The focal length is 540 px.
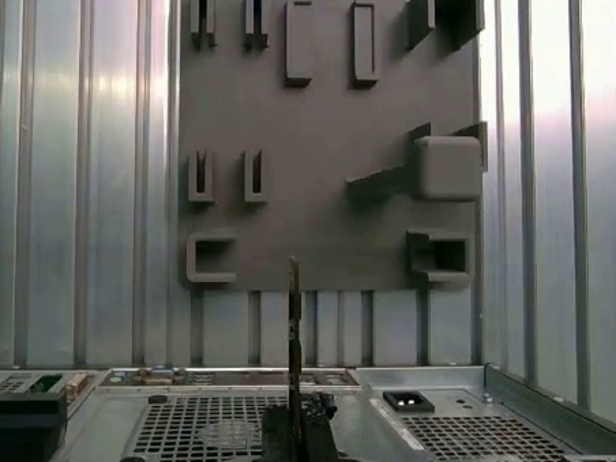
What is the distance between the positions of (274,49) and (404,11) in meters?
0.098

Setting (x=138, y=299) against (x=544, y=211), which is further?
(x=544, y=211)

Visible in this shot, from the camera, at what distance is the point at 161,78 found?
0.363 meters

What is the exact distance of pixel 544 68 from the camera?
1.329 ft

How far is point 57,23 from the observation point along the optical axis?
352mm

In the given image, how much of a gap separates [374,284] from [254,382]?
10.7 cm

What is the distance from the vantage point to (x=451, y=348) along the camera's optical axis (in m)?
0.394

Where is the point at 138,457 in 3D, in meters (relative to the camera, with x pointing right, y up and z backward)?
(-0.069, -0.092, -0.218)

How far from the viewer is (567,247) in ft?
1.336

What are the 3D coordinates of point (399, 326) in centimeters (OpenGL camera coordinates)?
(6.4, -6.7, -38.9)

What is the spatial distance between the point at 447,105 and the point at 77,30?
26.5 centimetres

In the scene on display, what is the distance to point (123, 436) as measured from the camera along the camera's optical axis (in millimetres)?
241

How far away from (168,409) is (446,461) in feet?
0.452

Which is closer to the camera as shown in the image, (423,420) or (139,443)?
(139,443)

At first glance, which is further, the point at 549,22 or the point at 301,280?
the point at 549,22

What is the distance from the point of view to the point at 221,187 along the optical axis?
363 millimetres

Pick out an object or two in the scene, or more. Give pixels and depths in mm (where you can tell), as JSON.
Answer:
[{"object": "ram", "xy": [292, 322]}, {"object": "tray", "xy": [330, 146], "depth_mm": 375}]

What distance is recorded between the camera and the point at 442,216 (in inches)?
15.26
